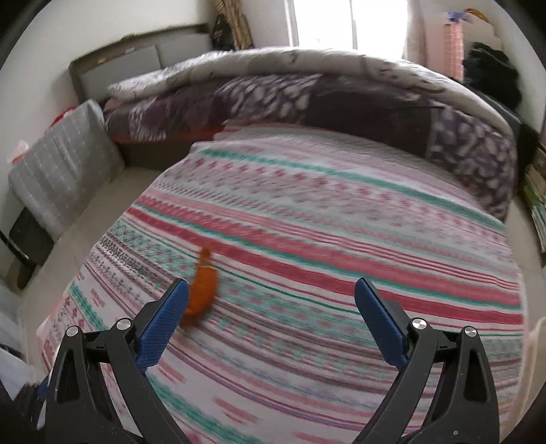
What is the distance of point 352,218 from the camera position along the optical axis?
222 millimetres

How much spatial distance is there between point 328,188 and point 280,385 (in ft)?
0.719

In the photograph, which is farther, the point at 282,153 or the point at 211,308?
the point at 282,153

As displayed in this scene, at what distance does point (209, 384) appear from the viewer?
0.130 meters

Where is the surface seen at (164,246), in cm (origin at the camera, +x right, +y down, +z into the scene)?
(-13.2, 2.8, 23.1)

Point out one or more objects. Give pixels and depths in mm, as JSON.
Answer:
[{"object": "scrap", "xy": [201, 290], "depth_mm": 172}, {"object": "bed", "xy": [307, 239], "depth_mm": 215}]

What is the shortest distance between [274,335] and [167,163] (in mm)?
860

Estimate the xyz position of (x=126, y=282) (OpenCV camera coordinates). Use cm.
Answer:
(-17.7, 7.1, 20.1)

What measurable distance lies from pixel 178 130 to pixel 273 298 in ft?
2.070

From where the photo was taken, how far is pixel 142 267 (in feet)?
0.699

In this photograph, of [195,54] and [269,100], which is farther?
[195,54]

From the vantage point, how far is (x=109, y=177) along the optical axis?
93.0 centimetres

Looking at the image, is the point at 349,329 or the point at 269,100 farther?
the point at 269,100

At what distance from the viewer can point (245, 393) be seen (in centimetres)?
12.5

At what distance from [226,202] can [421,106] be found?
0.411 m

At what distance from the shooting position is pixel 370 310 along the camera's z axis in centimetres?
8.8

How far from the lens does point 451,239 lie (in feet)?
0.601

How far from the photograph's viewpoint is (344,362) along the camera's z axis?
0.133 m
